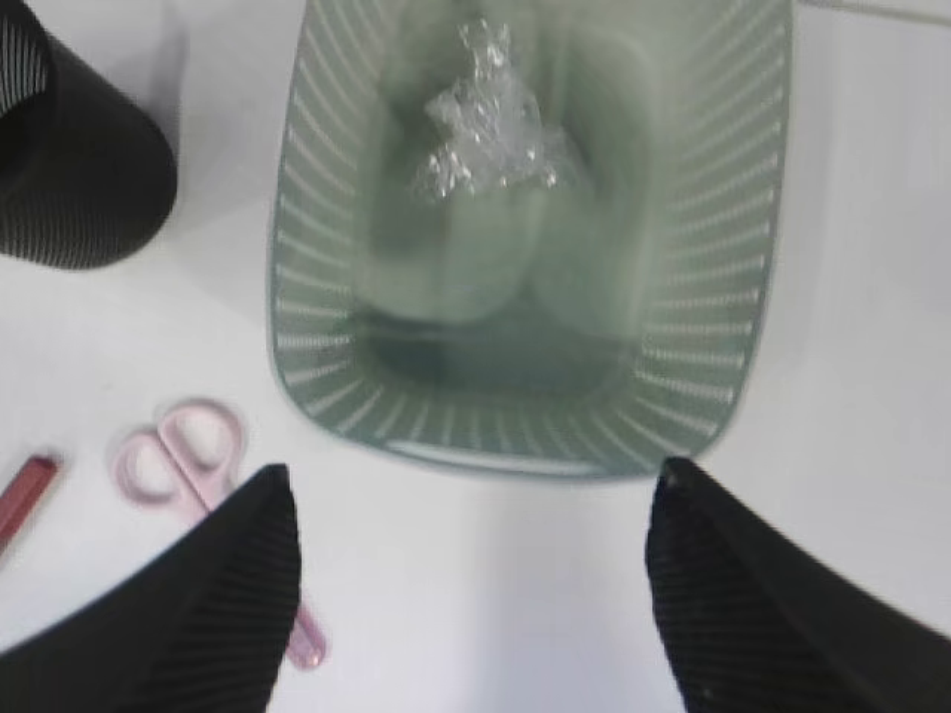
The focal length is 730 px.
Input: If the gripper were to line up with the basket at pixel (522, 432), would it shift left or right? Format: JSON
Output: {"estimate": "right"}
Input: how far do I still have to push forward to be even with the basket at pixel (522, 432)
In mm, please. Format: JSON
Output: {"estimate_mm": 123}
